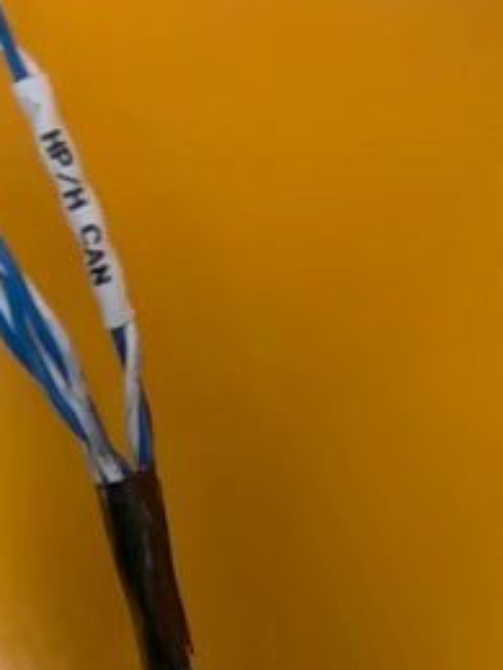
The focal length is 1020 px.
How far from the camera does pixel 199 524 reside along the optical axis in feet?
0.313

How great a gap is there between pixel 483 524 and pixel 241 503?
23 mm

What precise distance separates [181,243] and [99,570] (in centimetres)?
3.3

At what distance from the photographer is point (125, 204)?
89 millimetres

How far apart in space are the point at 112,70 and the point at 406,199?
2.7cm

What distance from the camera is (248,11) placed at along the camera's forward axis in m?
0.084

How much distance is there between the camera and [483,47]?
0.276ft

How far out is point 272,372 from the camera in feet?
0.300

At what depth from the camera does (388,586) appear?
0.096 m

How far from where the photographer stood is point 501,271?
3.48 inches

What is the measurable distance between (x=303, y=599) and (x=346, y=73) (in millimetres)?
48

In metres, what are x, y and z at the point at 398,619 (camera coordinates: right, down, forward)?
(0.014, 0.027, 0.097)

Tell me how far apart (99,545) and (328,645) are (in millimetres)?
24

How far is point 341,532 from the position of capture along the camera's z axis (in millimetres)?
95

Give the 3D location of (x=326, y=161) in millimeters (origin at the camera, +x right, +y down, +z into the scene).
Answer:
(6, -14, 87)

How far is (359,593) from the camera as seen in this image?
0.096 metres

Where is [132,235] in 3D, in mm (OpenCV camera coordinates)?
(-10, -8, 89)

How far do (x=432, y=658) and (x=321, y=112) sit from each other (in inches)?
2.06
